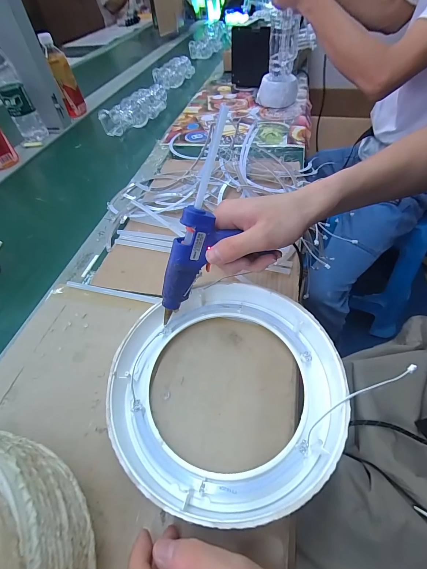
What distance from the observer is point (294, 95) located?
75.3cm

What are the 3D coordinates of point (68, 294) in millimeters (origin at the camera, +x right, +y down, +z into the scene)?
(-195, 14, 376)

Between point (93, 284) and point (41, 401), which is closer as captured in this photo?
point (41, 401)

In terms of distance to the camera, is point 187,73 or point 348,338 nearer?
point 187,73

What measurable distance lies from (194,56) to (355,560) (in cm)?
157.4

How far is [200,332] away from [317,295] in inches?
17.88

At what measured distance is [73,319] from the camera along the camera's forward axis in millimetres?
354

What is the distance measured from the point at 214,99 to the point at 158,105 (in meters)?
0.191

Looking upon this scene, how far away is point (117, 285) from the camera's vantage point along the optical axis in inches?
15.21

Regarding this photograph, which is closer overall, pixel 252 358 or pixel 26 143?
pixel 252 358

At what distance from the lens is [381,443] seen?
314 mm

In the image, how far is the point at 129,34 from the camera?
6.155 feet

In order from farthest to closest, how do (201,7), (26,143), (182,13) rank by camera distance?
(201,7) > (182,13) > (26,143)

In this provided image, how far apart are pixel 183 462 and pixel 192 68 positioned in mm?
1222

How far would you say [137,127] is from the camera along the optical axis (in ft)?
2.492

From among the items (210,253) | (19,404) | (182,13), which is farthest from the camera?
(182,13)

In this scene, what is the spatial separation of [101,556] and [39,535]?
0.094 meters

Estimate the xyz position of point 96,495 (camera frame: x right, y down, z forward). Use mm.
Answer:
(-100, 179, 238)

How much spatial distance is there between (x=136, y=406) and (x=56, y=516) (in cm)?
10.1

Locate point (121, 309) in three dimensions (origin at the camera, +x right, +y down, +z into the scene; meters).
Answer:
(-0.119, 0.032, 0.361)

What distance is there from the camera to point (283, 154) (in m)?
0.597

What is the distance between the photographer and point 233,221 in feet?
0.899

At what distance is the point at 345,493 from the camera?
0.297 m
